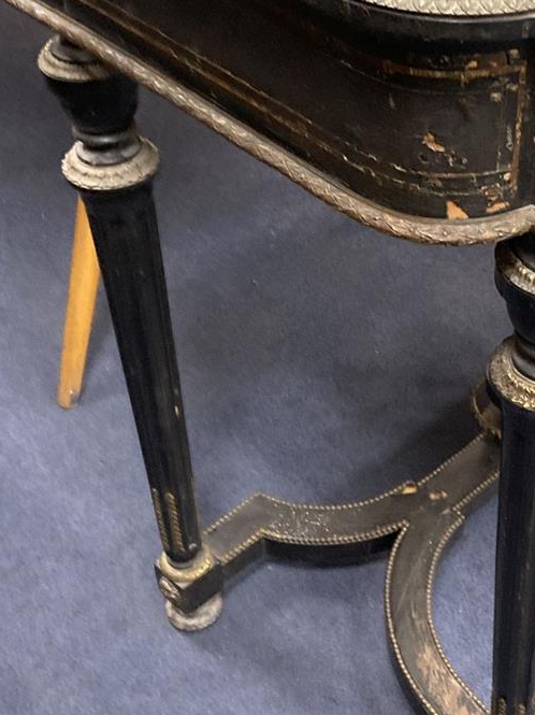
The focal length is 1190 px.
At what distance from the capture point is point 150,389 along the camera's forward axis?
1.05 meters

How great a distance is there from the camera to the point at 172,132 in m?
1.97

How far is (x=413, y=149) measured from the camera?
0.61 m

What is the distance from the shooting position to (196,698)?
3.92ft

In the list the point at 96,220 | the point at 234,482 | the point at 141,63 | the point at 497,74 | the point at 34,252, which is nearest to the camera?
the point at 497,74

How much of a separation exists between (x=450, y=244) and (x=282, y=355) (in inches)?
36.4

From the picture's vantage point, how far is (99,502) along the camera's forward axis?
1.39 m

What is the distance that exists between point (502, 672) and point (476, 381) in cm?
59

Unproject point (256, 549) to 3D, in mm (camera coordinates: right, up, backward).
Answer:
(-11, -199, -1249)

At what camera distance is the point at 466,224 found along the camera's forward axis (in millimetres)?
617

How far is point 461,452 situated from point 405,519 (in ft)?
0.35

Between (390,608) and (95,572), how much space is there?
1.11ft

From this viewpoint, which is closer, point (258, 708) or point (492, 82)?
point (492, 82)

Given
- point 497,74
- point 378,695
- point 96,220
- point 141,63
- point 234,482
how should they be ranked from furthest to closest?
point 234,482
point 378,695
point 96,220
point 141,63
point 497,74

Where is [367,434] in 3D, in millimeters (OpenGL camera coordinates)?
(120, -92, -1421)

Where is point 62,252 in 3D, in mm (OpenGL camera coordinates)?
(-296, 153, -1756)

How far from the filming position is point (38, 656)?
4.08 ft

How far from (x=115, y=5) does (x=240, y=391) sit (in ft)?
2.53

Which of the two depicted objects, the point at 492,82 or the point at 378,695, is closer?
the point at 492,82

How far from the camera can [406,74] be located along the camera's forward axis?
1.89ft

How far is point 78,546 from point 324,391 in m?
0.35

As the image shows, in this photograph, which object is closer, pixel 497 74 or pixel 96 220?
pixel 497 74

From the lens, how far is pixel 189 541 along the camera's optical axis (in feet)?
3.87
